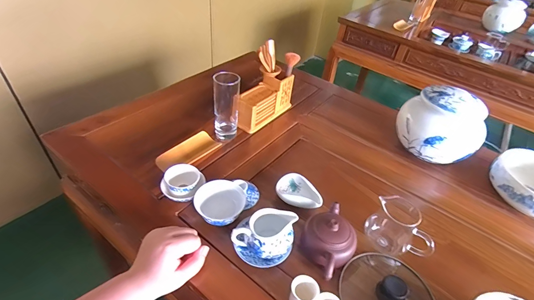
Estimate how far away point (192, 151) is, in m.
0.68
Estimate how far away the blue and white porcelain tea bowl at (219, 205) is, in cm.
55.9
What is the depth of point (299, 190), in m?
0.58
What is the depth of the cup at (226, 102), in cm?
71.4
